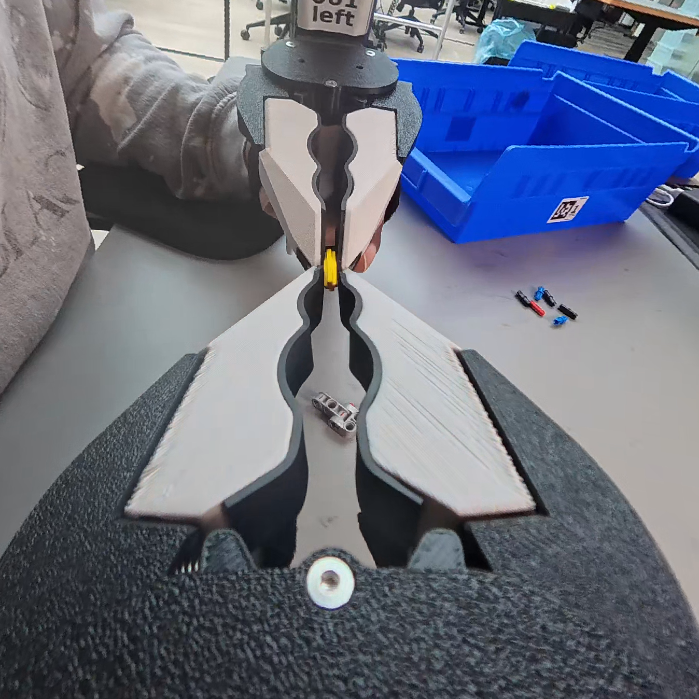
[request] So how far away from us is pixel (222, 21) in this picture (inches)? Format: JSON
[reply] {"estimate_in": 123.0}
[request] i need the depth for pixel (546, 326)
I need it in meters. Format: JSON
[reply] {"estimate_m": 0.345}
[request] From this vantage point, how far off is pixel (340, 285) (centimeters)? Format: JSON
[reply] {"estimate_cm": 12.6}
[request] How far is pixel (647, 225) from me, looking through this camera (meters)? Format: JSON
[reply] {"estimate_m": 0.508}
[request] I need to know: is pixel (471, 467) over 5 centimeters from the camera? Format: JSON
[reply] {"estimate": true}
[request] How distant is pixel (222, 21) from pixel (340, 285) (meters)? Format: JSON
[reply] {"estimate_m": 4.131}
